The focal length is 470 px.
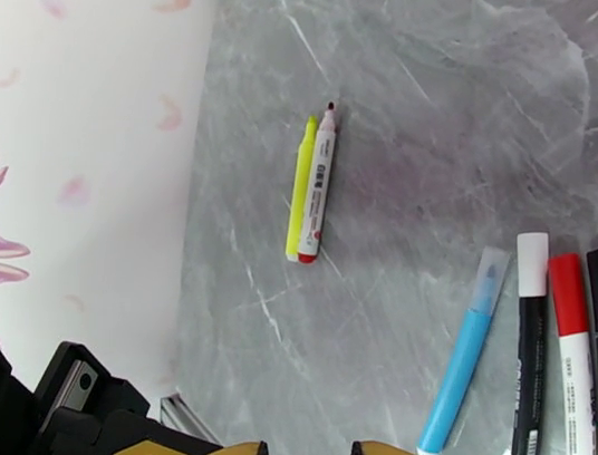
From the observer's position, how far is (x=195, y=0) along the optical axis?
2.311 feet

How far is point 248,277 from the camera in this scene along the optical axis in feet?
1.61

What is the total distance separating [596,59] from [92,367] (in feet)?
0.87

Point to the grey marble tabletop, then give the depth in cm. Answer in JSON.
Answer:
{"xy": [428, 18], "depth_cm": 29.6}

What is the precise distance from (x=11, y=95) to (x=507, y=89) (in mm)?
645

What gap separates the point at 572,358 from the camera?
0.597ft

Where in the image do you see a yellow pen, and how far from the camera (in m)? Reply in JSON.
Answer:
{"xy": [299, 191], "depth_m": 0.395}

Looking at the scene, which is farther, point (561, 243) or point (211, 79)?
point (211, 79)

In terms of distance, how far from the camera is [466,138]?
26.7 centimetres

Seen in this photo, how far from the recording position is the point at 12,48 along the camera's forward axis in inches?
22.16

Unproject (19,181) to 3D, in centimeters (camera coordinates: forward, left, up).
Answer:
(59.1, 40.6, 6.7)

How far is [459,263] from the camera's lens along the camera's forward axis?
0.27 meters

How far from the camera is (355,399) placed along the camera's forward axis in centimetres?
33.1

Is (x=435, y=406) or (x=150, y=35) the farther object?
(x=150, y=35)

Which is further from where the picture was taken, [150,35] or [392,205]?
[150,35]

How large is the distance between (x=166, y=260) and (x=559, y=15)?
635 mm

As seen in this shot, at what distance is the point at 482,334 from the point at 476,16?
0.19 metres

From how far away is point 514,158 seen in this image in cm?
23.6

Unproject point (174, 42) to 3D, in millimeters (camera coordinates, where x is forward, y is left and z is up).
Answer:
(695, 200, 294)
